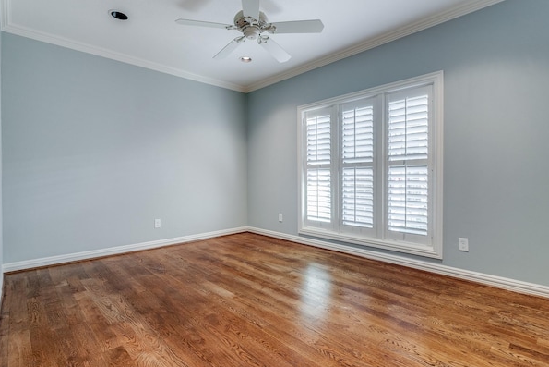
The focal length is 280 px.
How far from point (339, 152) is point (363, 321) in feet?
7.45

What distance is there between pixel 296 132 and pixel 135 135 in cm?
232

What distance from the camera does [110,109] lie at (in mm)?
3617

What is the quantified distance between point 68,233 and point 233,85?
3325 millimetres

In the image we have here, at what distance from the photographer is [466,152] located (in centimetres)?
264

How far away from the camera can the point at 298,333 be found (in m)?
1.79

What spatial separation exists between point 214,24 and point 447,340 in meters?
2.93

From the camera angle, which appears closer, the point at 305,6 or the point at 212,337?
the point at 212,337

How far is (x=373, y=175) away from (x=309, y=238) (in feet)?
4.60

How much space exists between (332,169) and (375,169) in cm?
64

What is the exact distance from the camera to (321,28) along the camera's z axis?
2364mm

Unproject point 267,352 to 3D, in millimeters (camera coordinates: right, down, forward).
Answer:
(-42, 980, 1603)

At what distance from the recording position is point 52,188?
3.20 m

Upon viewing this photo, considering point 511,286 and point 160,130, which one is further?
point 160,130

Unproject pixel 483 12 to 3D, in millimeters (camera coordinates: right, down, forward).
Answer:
(1934, -1582, 2526)

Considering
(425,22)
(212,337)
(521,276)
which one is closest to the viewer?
(212,337)

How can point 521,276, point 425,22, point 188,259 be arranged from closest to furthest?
point 521,276
point 425,22
point 188,259

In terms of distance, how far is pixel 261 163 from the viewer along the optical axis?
492cm

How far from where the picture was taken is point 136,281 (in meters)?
2.75

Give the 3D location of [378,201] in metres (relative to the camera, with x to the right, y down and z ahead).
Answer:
(1.25, 0.22, 3.29)

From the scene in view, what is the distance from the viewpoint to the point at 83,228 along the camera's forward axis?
11.2 feet

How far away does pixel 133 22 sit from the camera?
2.91 metres

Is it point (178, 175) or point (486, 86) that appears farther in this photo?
point (178, 175)
